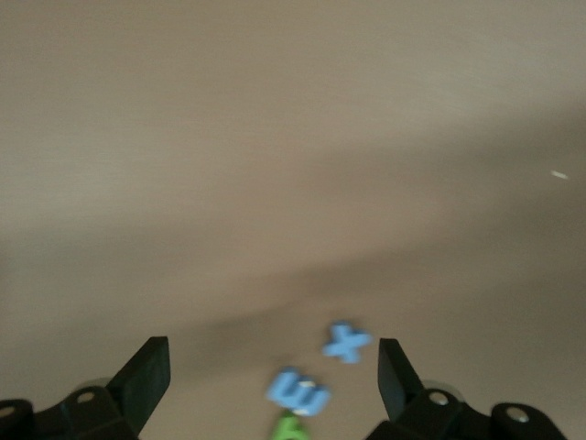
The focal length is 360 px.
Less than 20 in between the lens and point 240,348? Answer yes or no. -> yes
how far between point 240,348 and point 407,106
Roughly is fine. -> approx. 8 in
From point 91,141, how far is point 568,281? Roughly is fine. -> approx. 13 in
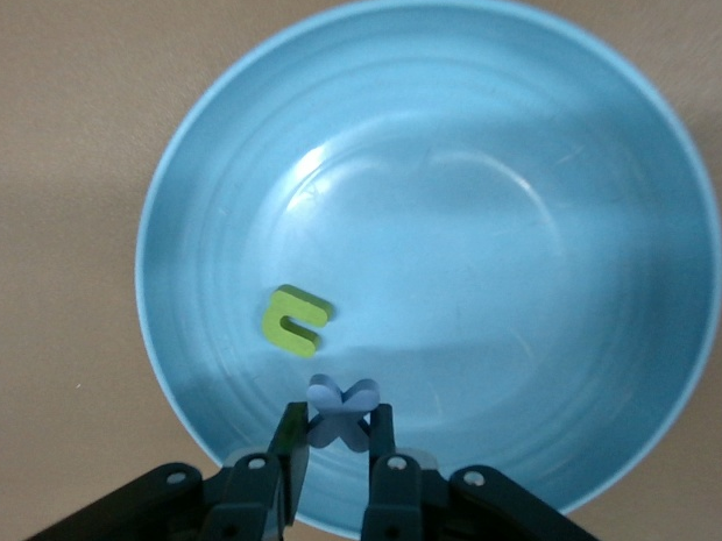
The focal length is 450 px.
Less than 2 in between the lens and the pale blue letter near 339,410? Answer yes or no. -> no
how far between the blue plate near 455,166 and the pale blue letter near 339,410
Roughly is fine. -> approx. 4 in
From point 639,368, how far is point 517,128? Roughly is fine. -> approx. 4 in
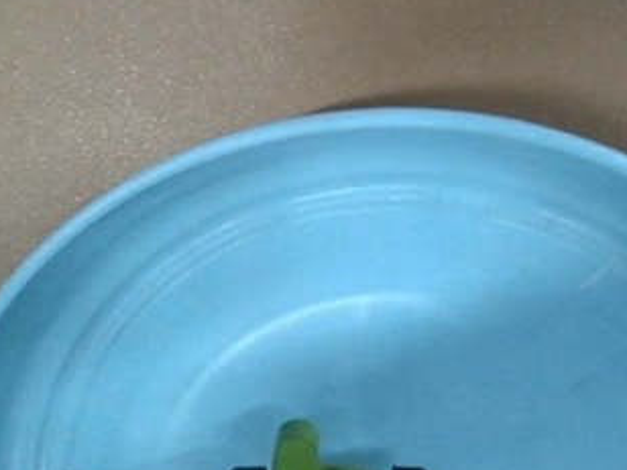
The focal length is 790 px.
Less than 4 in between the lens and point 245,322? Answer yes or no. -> no
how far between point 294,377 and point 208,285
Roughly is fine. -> approx. 1 in
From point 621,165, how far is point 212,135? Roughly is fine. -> approx. 3 in
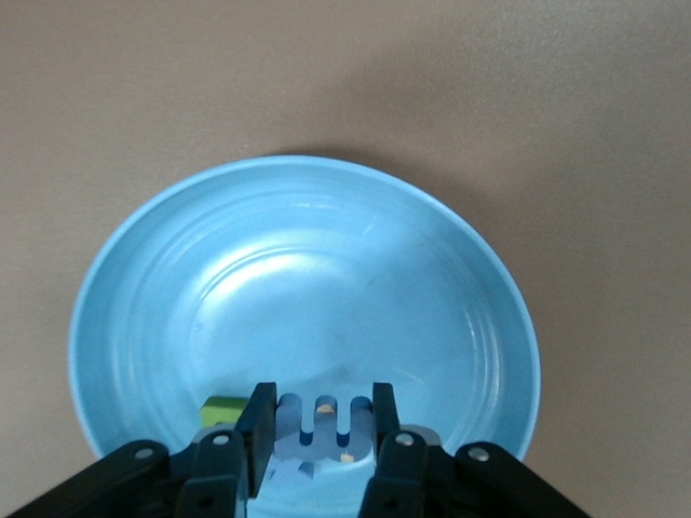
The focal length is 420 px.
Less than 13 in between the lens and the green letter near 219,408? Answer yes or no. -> yes
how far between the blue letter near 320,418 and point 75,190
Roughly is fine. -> approx. 6 in
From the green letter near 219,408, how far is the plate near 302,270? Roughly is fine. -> approx. 3 in
